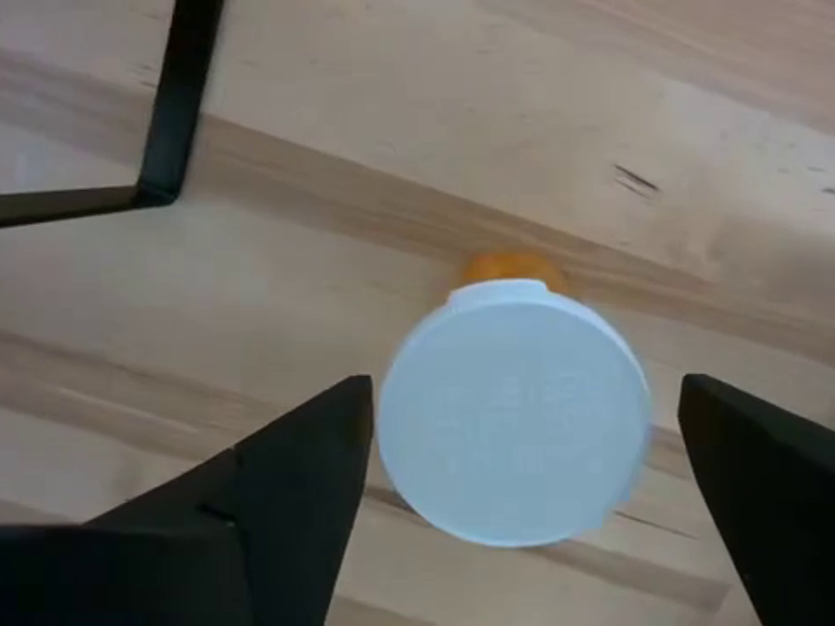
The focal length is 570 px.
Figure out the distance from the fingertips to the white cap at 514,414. approx 2.1 cm
